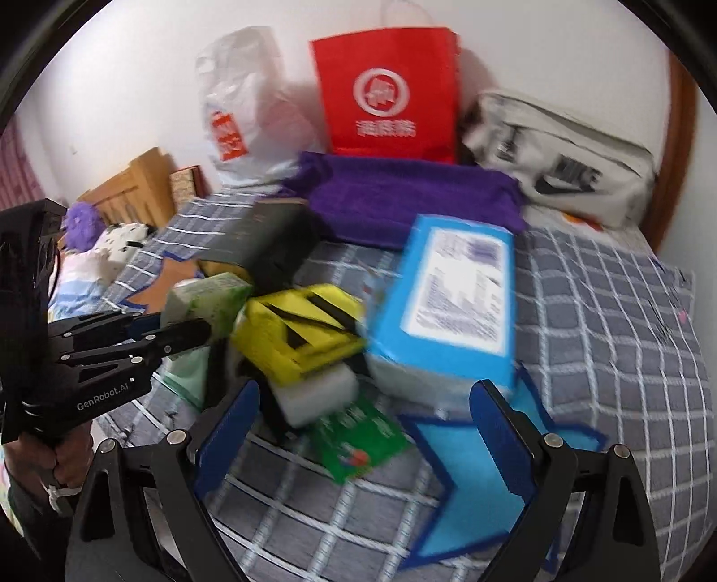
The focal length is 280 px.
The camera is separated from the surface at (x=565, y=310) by 22 centimeters.
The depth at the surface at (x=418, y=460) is 16 centimeters.
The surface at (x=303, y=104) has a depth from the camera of 49 centimeters.
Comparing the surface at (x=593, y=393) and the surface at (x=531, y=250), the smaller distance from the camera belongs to the surface at (x=593, y=393).
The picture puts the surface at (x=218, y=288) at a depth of 18 centimeters.
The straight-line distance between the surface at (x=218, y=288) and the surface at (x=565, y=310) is 31 centimeters.
